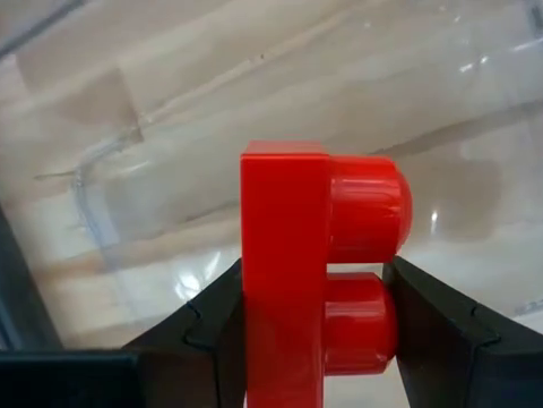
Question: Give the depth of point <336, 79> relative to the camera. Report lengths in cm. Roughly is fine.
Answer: 16 centimetres.

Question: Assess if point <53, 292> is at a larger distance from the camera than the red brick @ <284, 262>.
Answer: Yes.

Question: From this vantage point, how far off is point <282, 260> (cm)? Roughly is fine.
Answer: 8 centimetres.

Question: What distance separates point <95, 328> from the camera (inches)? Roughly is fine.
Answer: 8 inches.

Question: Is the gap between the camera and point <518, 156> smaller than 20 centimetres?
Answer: Yes.

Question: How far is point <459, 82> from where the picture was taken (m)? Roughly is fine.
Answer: 0.14 metres.

